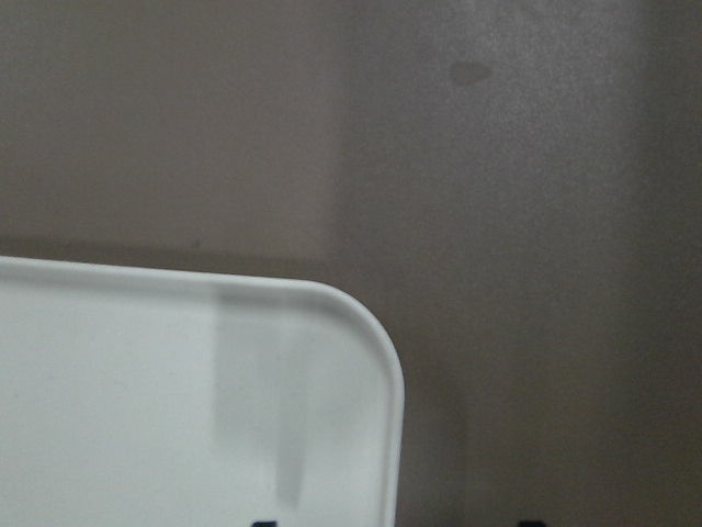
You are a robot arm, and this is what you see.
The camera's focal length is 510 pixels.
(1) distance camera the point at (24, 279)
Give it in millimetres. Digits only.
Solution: 199
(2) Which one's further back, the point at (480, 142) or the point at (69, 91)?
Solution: point at (69, 91)
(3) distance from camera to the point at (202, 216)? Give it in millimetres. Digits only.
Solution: 188
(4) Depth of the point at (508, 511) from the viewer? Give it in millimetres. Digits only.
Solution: 159
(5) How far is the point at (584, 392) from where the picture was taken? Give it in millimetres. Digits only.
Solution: 156
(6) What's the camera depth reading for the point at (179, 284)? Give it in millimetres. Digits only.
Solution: 182
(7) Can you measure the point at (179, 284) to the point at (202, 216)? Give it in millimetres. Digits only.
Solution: 26
